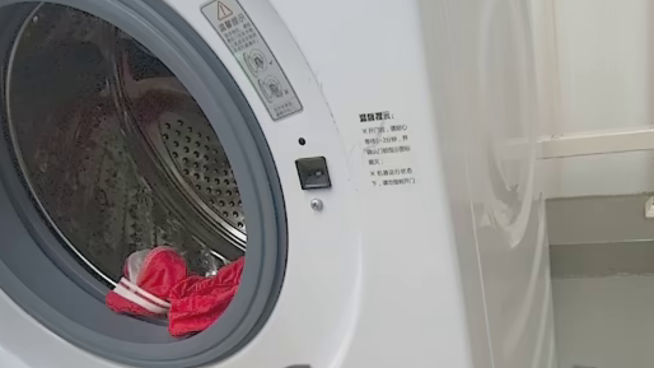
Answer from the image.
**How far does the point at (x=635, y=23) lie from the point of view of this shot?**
about 39.4in

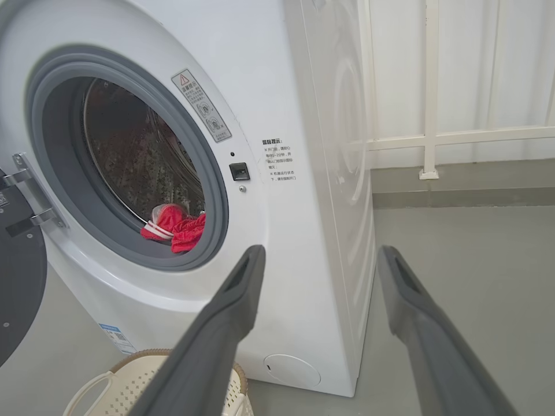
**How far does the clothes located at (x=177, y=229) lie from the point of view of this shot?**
about 20.8in

